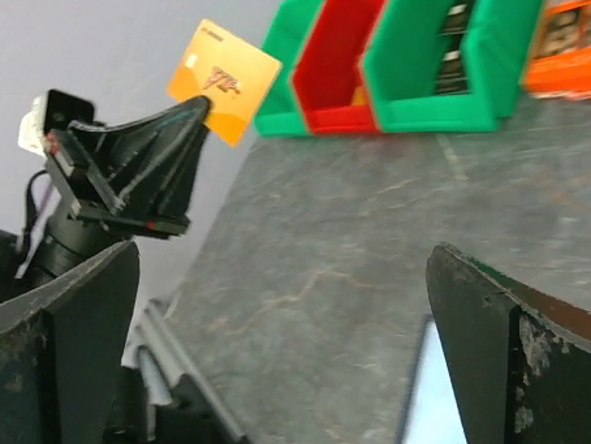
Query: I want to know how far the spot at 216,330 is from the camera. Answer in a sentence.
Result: The distance between the lens and the spot at 216,330 is 61.8cm.
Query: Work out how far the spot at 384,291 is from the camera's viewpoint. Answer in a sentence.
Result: In camera coordinates, the spot at 384,291 has a depth of 43.5cm.
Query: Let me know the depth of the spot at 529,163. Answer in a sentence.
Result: Seen from the camera, the spot at 529,163 lies at a depth of 37.4cm.
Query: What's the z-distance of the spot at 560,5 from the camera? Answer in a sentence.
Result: Looking through the camera, the spot at 560,5 is about 37.1cm away.
